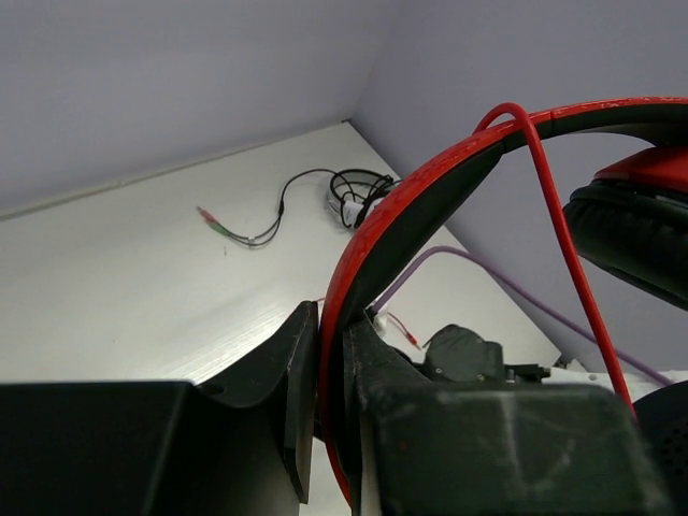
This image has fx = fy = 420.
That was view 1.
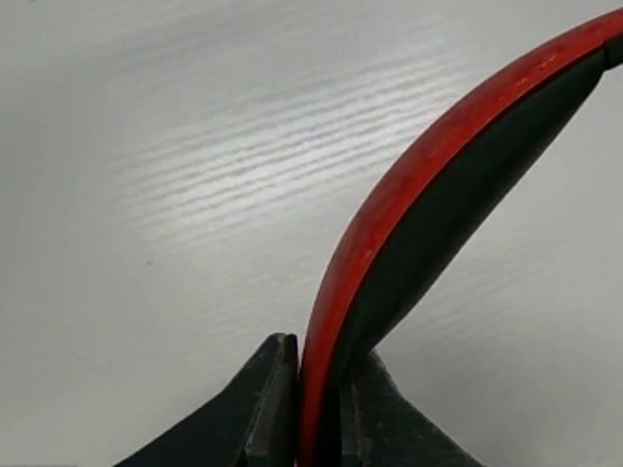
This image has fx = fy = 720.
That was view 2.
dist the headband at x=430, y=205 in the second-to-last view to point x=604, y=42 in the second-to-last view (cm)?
67.1 cm
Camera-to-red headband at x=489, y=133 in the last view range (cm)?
11.2 cm
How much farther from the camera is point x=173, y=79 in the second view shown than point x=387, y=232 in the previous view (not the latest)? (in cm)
17.5 cm
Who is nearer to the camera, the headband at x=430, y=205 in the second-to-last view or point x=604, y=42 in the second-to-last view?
The headband at x=430, y=205 in the second-to-last view
